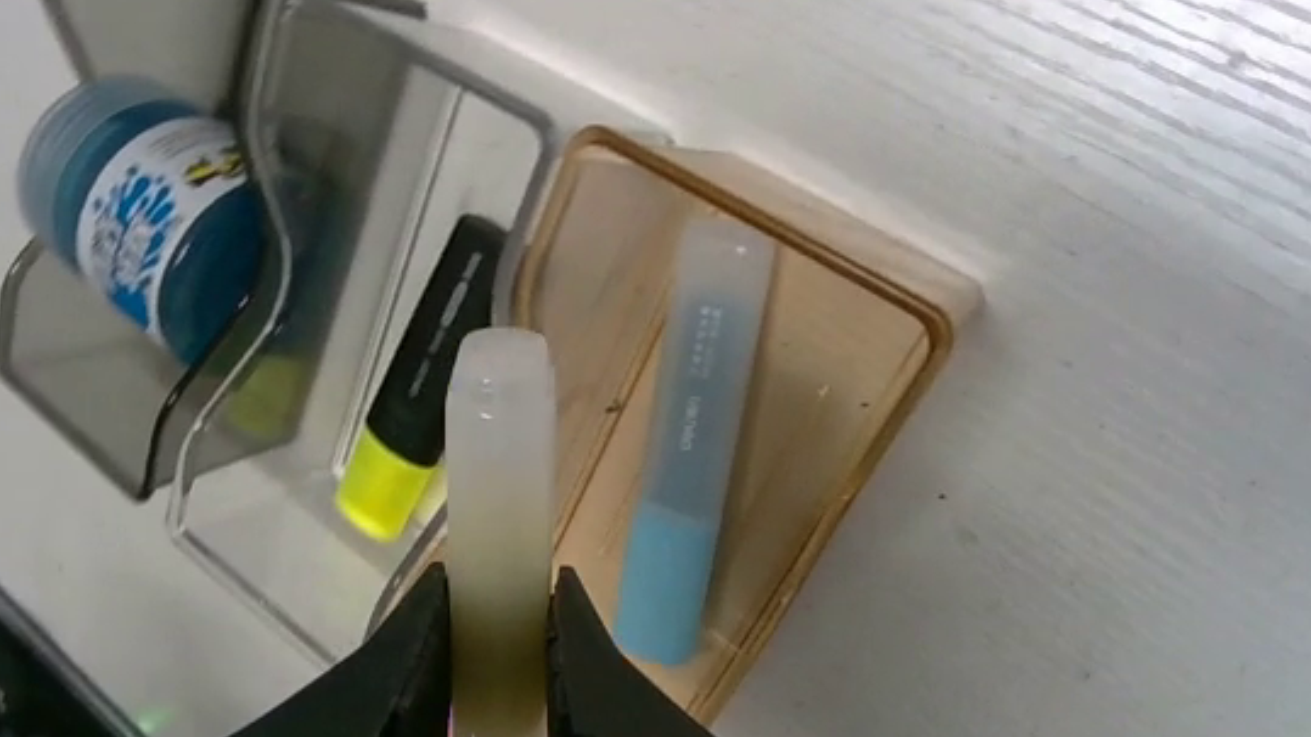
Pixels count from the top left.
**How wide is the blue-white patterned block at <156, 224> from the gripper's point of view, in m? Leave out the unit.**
0.079

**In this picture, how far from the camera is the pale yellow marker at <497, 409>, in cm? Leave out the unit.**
12.0

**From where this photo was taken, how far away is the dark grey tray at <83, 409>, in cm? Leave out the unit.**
30.9

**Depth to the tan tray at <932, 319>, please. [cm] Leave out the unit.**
18.7

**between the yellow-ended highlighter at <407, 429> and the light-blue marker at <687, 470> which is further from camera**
yellow-ended highlighter

